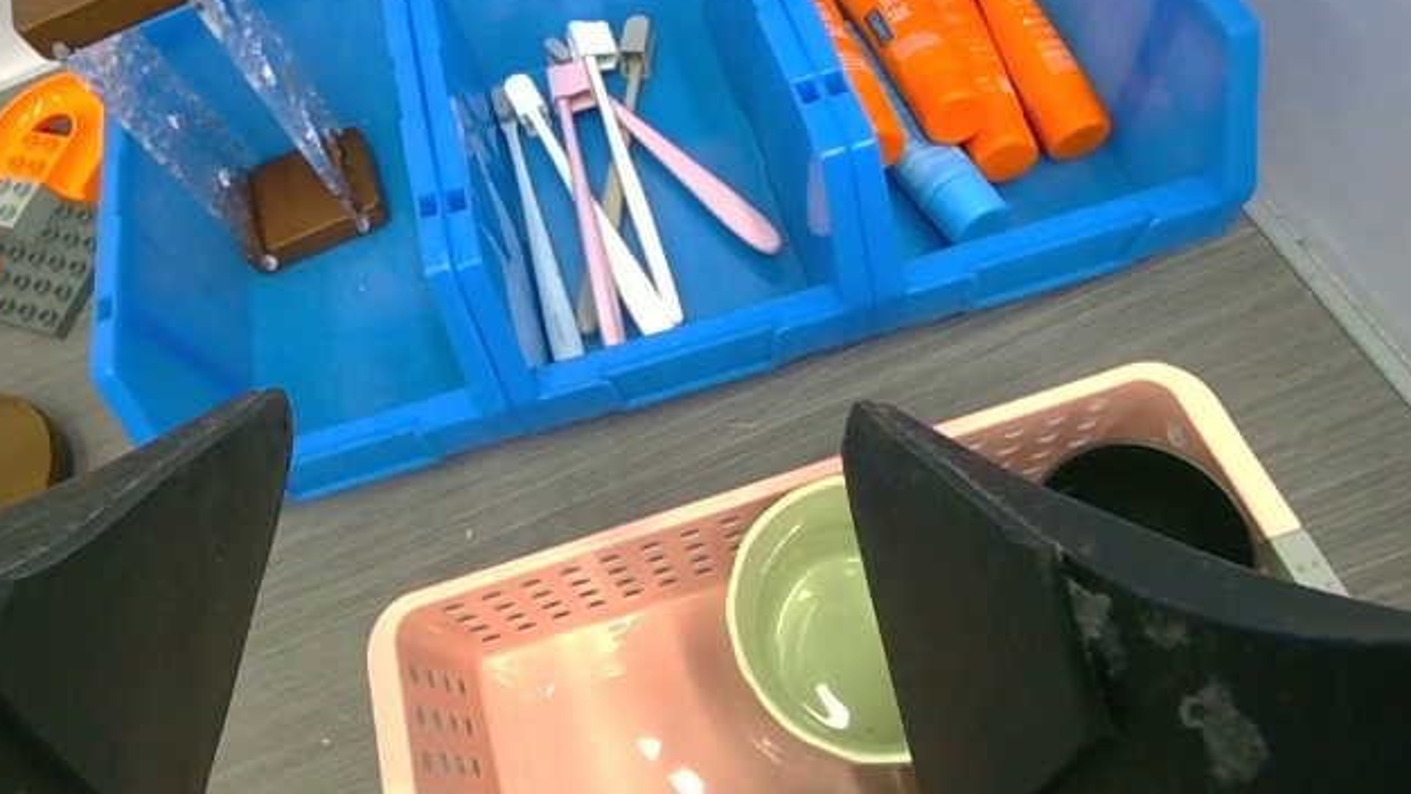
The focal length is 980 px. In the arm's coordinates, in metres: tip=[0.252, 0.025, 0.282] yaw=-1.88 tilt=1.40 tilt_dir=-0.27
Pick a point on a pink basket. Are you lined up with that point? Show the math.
Pink basket: at (575, 731)
Spot straight below the gripper: (730, 687)
Offset right in the picture ≈ -0.062 m
Offset up in the picture ≈ -0.016 m
Picture right, in the arm's axes = (cos(yaw), sin(yaw)) = (cos(-1.88), sin(-1.88)) = (-0.304, -0.953)
Picture up, in the arm's axes = (-sin(yaw), cos(yaw)) = (0.953, -0.304)
Move = offset right × picture right + offset up × picture up = -0.062 × (-0.304, -0.953) + (-0.016) × (0.953, -0.304) = (0.004, 0.064) m
Goal = tip + move = (0.252, 0.025) + (0.004, 0.064) = (0.256, 0.089) m
Distance to move = √(0.004² + 0.064²) = 0.064 m
Lined up (within 0.02 m)? 0.064 ≥ 0.02, so no
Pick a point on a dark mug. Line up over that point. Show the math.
Dark mug: at (1132, 479)
Spot straight below the gripper: (730, 687)
Offset right in the picture ≈ 0.142 m
Offset up in the picture ≈ 0.051 m
Picture right, in the arm's axes = (cos(yaw), sin(yaw)) = (cos(-1.88), sin(-1.88)) = (-0.304, -0.953)
Picture up, in the arm's axes = (-sin(yaw), cos(yaw)) = (0.953, -0.304)
Move = offset right × picture right + offset up × picture up = 0.142 × (-0.304, -0.953) + 0.051 × (0.953, -0.304) = (0.005, -0.151) m
Goal = tip + move = (0.252, 0.025) + (0.005, -0.151) = (0.257, -0.126) m
Distance to move = √(0.005² + (-0.151)²) = 0.151 m
Lined up to begin with (within 0.02 m)? 0.151 ≥ 0.02, so no
